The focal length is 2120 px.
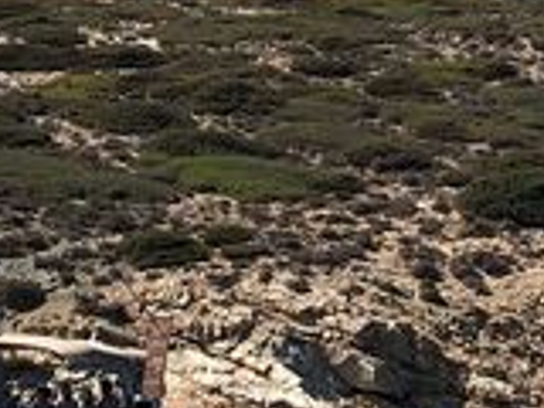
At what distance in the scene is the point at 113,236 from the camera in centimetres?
7109

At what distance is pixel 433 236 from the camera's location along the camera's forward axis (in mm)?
72563

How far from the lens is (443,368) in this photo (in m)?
63.4

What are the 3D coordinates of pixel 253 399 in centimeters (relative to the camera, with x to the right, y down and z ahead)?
(-54, 571, 6176)

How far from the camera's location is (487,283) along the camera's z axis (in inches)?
2711

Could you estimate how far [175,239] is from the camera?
227 ft

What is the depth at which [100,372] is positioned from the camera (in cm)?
5614

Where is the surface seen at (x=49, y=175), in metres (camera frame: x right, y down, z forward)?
(-8.06, -1.04, 77.09)

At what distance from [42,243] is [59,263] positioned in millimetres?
1914

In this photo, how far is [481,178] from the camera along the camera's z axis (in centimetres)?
7669

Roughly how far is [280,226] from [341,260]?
14.4 ft

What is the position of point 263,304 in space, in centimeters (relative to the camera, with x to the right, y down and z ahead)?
(-26, 309, 6516)

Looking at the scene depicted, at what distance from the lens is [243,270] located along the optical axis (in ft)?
223

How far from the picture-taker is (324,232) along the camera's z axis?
72037 mm

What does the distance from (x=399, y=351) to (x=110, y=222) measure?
1351 cm

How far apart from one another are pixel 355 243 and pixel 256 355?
9.42 meters
